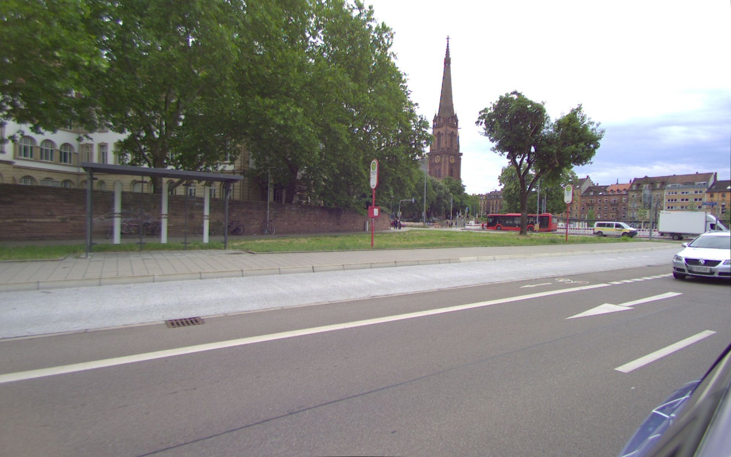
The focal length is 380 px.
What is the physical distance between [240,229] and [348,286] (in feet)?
57.5

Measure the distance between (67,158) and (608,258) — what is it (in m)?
60.5

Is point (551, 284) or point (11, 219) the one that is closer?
point (551, 284)

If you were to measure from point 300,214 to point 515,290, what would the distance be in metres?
23.4

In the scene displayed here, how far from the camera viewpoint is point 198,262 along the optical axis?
10.5 metres

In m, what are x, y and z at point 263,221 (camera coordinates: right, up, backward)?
(-6.91, 0.19, -26.94)

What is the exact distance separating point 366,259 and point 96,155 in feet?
169

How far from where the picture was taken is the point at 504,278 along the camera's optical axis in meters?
10.8

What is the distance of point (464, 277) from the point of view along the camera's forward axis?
10731mm

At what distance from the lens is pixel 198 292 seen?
7.83 m

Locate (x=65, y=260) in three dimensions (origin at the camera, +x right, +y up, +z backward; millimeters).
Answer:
(-7719, -914, -9882)

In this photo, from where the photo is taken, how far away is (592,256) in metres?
17.8

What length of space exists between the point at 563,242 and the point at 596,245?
1.71m

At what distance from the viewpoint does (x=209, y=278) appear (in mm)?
9191

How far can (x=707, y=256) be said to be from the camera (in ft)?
35.2

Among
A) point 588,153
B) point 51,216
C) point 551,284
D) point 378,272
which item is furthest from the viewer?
point 588,153

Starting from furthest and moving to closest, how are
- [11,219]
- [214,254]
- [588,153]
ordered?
[588,153]
[11,219]
[214,254]

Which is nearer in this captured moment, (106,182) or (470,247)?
(470,247)

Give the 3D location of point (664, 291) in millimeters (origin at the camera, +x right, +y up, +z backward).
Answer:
(7186, -1538, -8935)

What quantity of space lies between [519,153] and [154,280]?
28378 millimetres

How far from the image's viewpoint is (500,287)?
9.26m

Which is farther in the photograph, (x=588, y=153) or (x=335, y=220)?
(x=335, y=220)

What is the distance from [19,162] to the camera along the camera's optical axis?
44.4 meters
